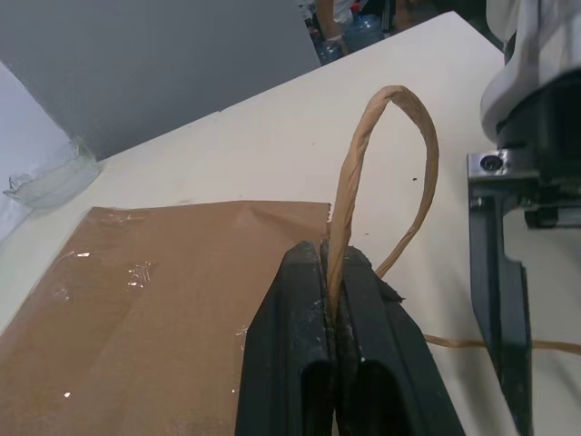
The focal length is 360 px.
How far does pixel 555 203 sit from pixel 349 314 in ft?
0.35

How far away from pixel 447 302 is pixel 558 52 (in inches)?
4.93

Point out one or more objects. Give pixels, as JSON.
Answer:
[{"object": "handle", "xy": [381, 173]}]

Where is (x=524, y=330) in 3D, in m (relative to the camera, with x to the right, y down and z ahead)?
(0.072, 0.034, 0.109)

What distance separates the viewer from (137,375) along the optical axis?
22.9 cm

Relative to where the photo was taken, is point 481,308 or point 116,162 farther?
point 116,162

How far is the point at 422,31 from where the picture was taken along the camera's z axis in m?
0.50

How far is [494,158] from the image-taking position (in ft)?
0.40

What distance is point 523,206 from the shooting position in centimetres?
12.8

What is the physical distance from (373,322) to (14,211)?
78.4 centimetres

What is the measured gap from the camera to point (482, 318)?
11.8 cm

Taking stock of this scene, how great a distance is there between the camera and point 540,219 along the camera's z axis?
13.6 cm

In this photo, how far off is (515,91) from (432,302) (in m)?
0.11

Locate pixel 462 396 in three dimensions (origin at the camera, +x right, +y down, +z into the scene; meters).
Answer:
(0.073, 0.075, 0.151)

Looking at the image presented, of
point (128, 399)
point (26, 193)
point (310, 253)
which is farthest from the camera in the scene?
point (26, 193)

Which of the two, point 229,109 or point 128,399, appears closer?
point 128,399

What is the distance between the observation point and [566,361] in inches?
5.68

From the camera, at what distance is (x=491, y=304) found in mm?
114
